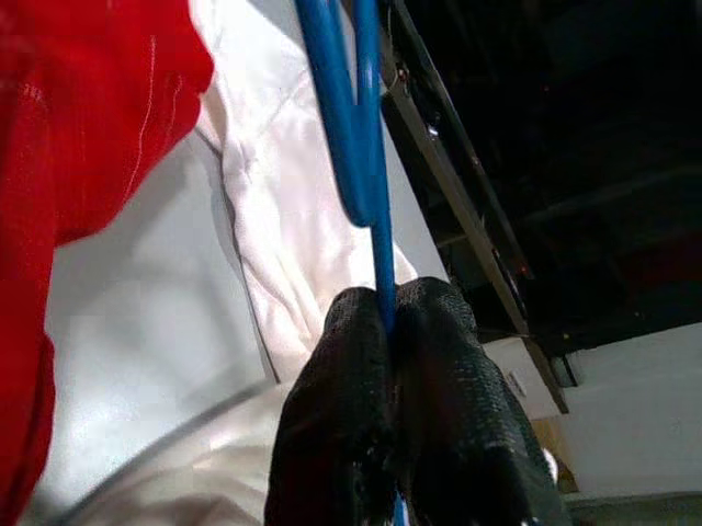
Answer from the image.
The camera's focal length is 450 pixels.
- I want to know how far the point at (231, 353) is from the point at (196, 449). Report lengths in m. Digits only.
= 0.050
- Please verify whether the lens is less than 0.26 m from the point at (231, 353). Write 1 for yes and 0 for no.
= 1
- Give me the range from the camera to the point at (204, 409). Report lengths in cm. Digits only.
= 15.8
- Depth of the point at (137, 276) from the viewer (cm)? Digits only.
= 15.4
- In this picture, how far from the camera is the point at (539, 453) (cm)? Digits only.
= 6.0
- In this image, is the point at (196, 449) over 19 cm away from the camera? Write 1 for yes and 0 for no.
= 0
